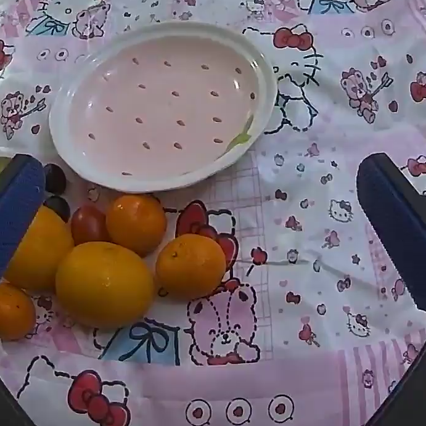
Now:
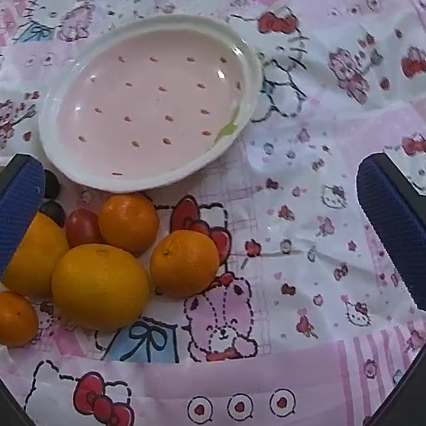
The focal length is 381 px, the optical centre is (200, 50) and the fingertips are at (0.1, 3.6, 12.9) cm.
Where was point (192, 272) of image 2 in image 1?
[199, 275]
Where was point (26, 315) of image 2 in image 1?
[24, 309]
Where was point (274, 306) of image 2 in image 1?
[277, 313]
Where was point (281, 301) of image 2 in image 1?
[285, 308]
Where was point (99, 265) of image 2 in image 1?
[104, 264]
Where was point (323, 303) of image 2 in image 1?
[326, 312]
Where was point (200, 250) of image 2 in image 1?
[208, 254]
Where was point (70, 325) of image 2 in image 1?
[68, 321]
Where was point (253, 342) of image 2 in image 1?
[255, 348]
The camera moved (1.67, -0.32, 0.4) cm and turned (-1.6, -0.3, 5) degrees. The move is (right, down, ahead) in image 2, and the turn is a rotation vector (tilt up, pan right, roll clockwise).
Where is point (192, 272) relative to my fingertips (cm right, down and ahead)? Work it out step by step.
Match in image 1: (199, 275)
Lens distortion: too large to triangulate
Estimated depth ≈ 19.8 cm
Right of the camera ≈ -0.4 cm
Down from the camera ≈ 13.1 cm
From the fingertips = (right, down, depth) - fingertips = (-0.4, 13.1, 19.8) - (0.1, 3.6, 12.9) = (-0.5, 9.5, 6.9) cm
Is that point where the fingertips would close? no
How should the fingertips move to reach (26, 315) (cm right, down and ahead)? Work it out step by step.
Match in image 1: (24, 309)
Lens distortion: too large to triangulate
Estimated depth ≈ 18.7 cm
Right of the camera ≈ -11.5 cm
Down from the camera ≈ 17.6 cm
From the fingertips = (right, down, depth) - fingertips = (-11.5, 17.6, 18.7) - (0.1, 3.6, 12.9) = (-11.6, 14.0, 5.8) cm
Is that point where the fingertips would close? no
